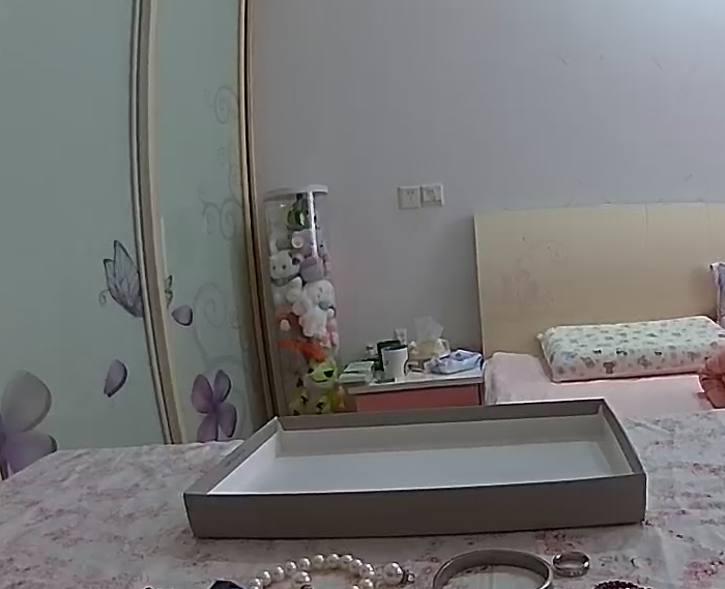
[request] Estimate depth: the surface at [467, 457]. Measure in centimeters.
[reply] 54.4
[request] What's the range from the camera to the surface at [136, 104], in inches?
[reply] 68.2
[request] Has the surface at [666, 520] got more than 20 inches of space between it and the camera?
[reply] No.
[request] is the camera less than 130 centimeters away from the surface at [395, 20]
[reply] No.
